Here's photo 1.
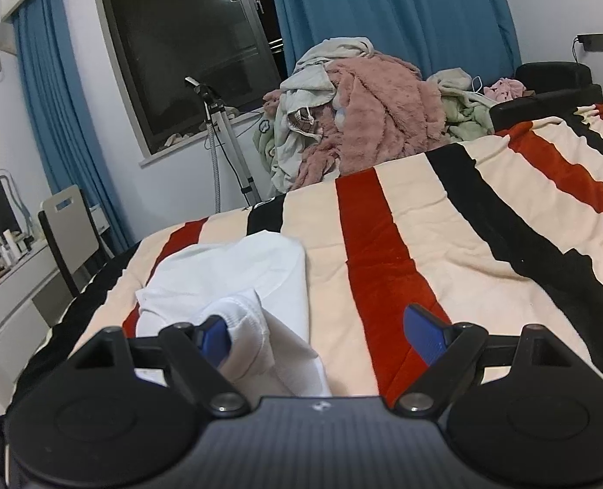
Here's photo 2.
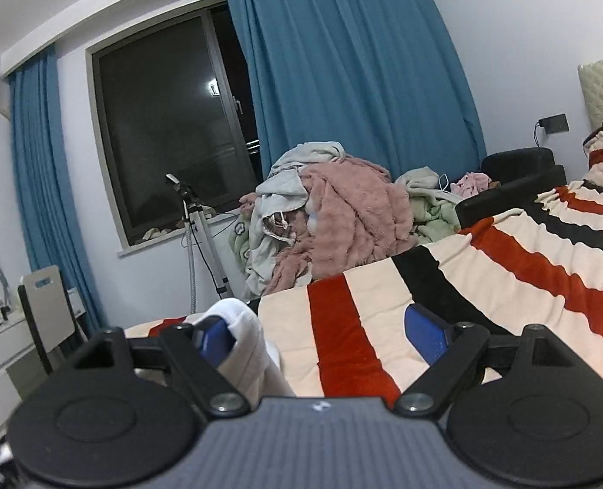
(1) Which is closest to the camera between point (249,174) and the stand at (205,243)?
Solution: The stand at (205,243)
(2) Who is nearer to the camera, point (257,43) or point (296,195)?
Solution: Point (296,195)
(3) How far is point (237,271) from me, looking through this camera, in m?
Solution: 1.75m
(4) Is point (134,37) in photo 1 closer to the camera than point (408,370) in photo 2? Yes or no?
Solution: No
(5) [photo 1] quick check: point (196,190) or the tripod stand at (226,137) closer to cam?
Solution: The tripod stand at (226,137)
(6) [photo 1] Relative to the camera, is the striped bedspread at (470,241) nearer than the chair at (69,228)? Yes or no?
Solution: Yes
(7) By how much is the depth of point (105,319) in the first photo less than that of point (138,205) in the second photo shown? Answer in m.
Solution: 1.36m
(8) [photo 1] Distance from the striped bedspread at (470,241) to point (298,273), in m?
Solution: 0.24m
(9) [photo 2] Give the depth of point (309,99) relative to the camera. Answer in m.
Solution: 1.71m
